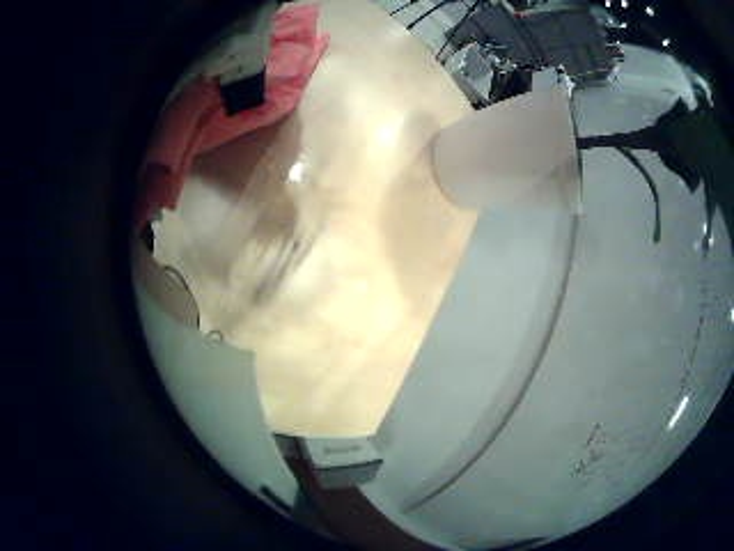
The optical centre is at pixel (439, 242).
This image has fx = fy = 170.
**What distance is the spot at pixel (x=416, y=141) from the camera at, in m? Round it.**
Roughly 0.25 meters.

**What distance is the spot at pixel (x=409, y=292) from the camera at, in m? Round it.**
Roughly 0.28 meters.

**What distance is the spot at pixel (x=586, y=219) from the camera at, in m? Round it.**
Roughly 0.60 meters.

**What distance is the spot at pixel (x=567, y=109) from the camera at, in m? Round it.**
Roughly 0.12 meters.

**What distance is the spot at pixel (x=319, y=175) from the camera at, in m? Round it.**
Roughly 0.17 meters.

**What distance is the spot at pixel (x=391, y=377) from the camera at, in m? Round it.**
Roughly 0.26 meters.

